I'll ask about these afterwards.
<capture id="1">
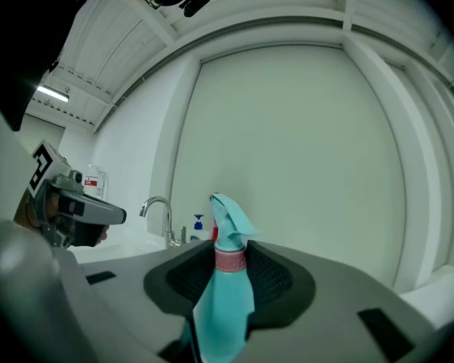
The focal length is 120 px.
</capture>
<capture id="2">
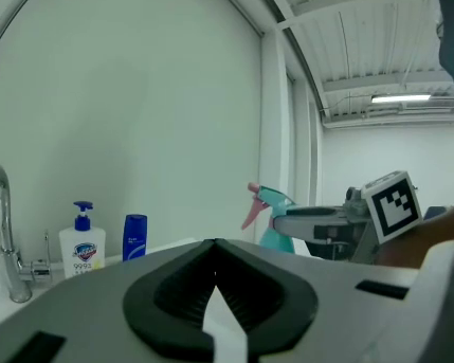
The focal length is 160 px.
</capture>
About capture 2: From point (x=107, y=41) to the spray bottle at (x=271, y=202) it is 0.693 m.
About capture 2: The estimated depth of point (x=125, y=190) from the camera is 0.474 m.
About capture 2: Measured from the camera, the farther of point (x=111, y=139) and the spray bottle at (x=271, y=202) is point (x=111, y=139).
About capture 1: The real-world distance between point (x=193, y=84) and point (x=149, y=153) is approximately 0.770 m.
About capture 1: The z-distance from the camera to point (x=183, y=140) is 0.824 m.
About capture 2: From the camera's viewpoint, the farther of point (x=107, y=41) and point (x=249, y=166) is point (x=249, y=166).
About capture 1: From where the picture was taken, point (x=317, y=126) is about 0.503 m away.
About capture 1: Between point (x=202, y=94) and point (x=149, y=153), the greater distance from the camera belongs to point (x=202, y=94).
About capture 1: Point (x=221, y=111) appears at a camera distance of 0.753 m.
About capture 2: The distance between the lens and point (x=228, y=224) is 0.960 m.
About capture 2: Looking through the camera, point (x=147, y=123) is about 0.511 m away.
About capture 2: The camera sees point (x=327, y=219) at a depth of 0.205 m.
